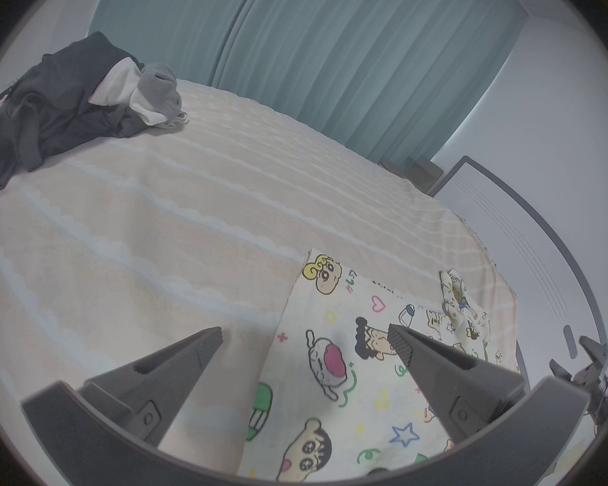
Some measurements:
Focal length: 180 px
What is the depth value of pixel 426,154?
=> about 125.0cm
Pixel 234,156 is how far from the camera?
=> about 28.5cm
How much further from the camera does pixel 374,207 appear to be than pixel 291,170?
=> about 8.5cm
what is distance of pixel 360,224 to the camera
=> about 32.5cm
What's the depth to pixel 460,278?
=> about 41.2cm
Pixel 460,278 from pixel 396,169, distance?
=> about 118.3cm
